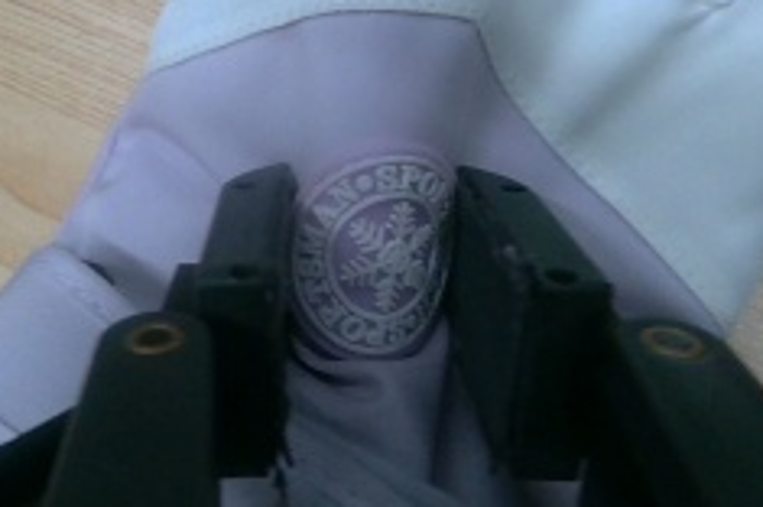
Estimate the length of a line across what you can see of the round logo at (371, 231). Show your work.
Real span ~ 2.5 cm
Edge pixels: (365, 355), (375, 161)
Span in pixels = sqrt((375 - 365)**2 + (355 - 161)**2) = 194 px
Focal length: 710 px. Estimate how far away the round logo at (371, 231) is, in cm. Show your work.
Distance from the camera = focal length * real span / span in pixels = 710 * 2.5 / 194 = 9.1 cm
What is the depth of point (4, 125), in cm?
14.5
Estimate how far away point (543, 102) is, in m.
0.10
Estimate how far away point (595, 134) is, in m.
0.10
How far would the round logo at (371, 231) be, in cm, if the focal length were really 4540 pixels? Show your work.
Distance from the camera = focal length * real span / span in pixels = 4540 * 2.5 / 194 = 58.5 cm
